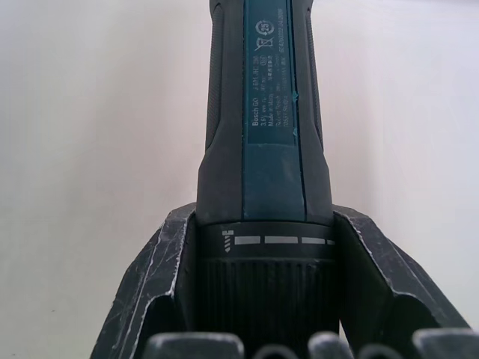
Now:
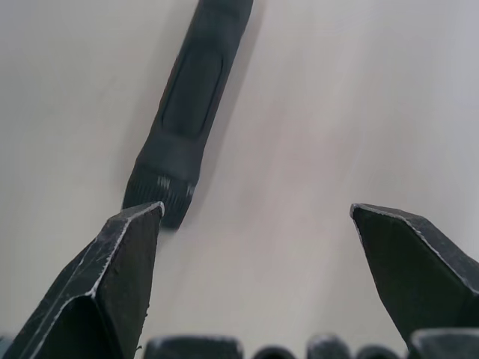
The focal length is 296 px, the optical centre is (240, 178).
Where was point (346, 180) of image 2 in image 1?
hidden
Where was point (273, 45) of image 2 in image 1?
[159, 92]
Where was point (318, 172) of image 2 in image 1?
hidden
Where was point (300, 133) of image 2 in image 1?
hidden
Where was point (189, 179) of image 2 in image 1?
moved
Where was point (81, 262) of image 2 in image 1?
on the gripper
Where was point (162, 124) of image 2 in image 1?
moved
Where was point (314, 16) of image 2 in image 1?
[197, 64]
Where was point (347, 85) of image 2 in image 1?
hidden
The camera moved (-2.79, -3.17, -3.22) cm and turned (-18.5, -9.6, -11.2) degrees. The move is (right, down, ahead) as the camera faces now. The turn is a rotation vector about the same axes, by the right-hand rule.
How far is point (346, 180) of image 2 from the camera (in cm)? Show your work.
Match in image 1: hidden, so can't triangulate
Estimated depth ≈ 19.7 cm
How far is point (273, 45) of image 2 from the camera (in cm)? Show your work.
Match in image 1: (159, 92)
Lens distortion: small
Without the rotation = (159, 92) rotated by (18.5, 9.6, 11.2) degrees = (232, -34)
Parallax in y = -34 - 45 = -79 px
Pixels from centre = -34 - 178 = -212 px
Depth = (focal length · move down - pixels from centre · move ahead) / parallax = (296 · (-3.17) - (-212) · (-3.22)) / (-79) = (-938.32 - 682.64) / (-79) = -1620.96 / (-79) = 20.5 cm
